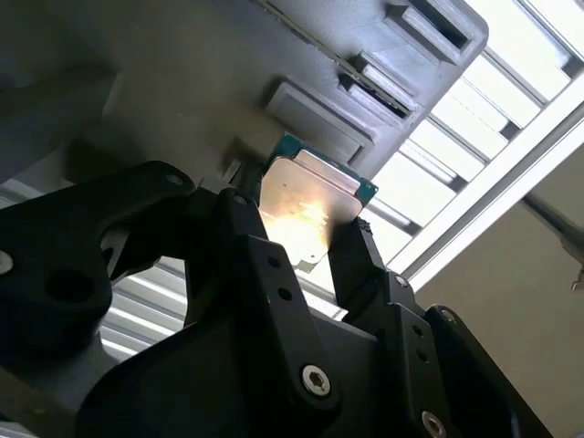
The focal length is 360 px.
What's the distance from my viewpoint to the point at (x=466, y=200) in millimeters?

approximately 228 mm

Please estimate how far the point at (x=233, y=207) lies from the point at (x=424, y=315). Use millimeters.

approximately 68 mm

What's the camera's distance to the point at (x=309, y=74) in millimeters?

approximately 180 mm

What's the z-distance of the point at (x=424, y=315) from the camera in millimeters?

approximately 113 mm

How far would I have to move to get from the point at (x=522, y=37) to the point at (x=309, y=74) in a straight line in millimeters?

approximately 108 mm

